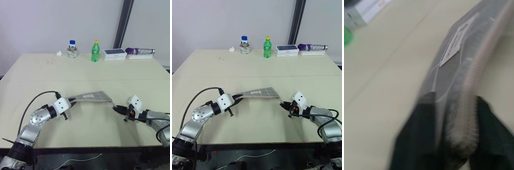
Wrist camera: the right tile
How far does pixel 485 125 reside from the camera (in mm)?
66

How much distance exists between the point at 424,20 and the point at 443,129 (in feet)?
1.001

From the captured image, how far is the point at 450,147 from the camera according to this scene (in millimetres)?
63

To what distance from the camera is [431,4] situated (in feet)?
1.246

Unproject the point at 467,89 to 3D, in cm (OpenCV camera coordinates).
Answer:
(1.6, 0.2, 7.5)

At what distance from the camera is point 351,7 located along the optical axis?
49.5 cm

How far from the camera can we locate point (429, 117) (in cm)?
6.9

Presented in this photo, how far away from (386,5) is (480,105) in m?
0.556

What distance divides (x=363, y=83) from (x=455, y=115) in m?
0.245

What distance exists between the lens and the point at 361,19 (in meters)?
0.508

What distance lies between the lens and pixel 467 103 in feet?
0.240

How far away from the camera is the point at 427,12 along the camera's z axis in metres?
0.365

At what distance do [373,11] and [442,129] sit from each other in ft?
1.735

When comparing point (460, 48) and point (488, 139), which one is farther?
point (460, 48)

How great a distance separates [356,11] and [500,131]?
1.723 ft

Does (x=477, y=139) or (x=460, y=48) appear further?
(x=460, y=48)

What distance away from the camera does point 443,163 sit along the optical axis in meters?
0.064

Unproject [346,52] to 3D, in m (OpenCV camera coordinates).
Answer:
(-0.194, -0.077, 0.437)

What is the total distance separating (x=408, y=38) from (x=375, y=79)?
94 mm

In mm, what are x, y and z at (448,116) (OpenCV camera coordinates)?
(8, 12, 71)
